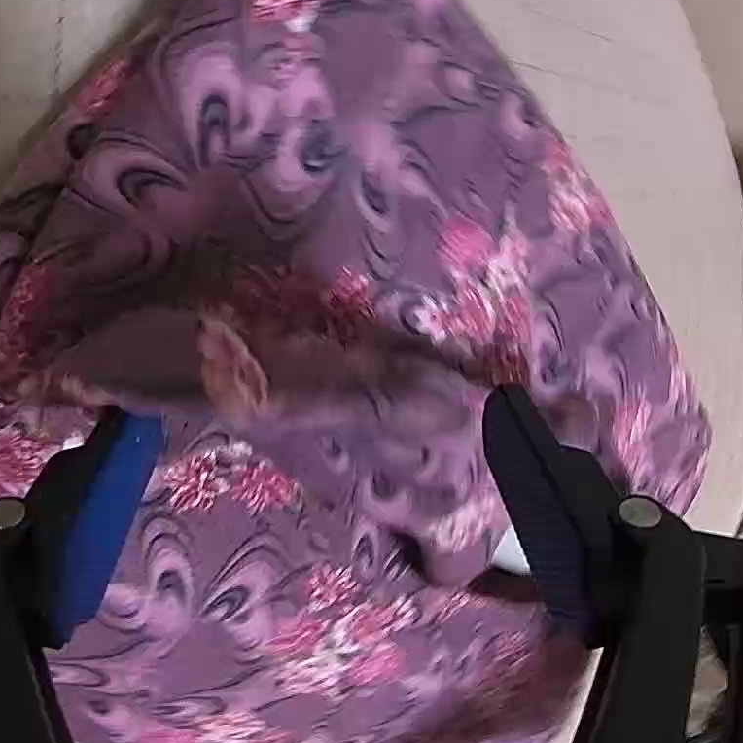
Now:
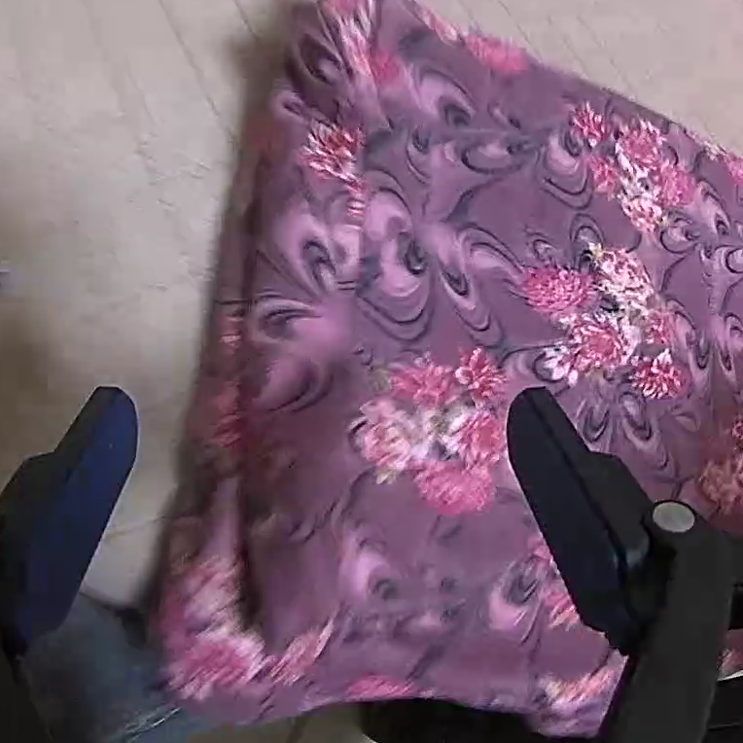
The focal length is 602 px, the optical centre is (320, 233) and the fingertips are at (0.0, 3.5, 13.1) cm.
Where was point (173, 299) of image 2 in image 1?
[3, 126]
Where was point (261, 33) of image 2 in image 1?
out of view
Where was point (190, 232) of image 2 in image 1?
[60, 51]
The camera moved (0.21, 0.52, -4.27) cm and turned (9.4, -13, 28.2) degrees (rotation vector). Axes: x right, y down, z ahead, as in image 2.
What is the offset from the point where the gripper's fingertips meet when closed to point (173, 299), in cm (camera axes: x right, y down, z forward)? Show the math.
In image 1: (3, 126)
Lens distortion: significant, but it mostly cancels in the depth
Corrected for the turn = (3, 126) rotated by (-9.4, 13, -28.2) degrees = (167, 344)
Disparity in y = 344 − 299 = 45 px
Pixels from centre = 344 − 233 = 111 px
Depth = (focal length × move down − pixels from centre × move ahead) / disparity = (602 × 0.52 − 111 × (-4.27)) / 45 = (313.04 − (-473.97)) / 45 = 787.01 / 45 = 17.5 cm
Right of the camera = (x − centre x) × depth / focal length = (173 − 320) × 17.5 / 602 = -4.3 cm
Down from the camera = (y − centre y) × depth / focal length = (299 − 233) × 17.5 / 602 = 1.9 cm
From the fingertips = (right, down, depth) − fingertips = (-4.3, 1.9, 17.5) − (0.0, 3.5, 13.1) = (-4.3, -1.6, 4.4) cm
Between the fingers? no
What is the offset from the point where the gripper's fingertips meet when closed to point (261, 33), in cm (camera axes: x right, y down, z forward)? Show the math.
In image 1: out of view, so can't triangulate
Depth by eye ≈ 23.9 cm
Right of the camera ≈ -2.4 cm
Down from the camera ≈ -8.3 cm
From the fingertips = (right, down, depth) − fingertips = (-2.4, -8.3, 23.9) − (0.0, 3.5, 13.1) = (-2.4, -11.8, 10.8) cm
Between the fingers? no
